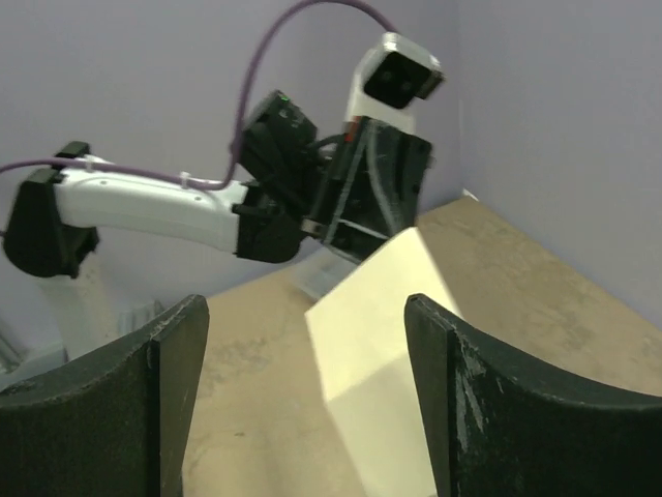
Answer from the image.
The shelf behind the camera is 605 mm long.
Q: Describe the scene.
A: A white and black robot arm with a purple cable reaches over a tan tabletop toward a pale, box-like object. Two dark gripper fingers are in the foreground, on either side of the view. Plain grey walls or panels stand behind the table.
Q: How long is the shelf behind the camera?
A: 605 mm
Q: How far does the TCP still need to travel forward to reach the level of the point @ (378, 331)? Reply in plain English.
A: 0.062 m more.
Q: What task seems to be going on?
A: A robot arm seems to be handling a pale, box-like object over a table.
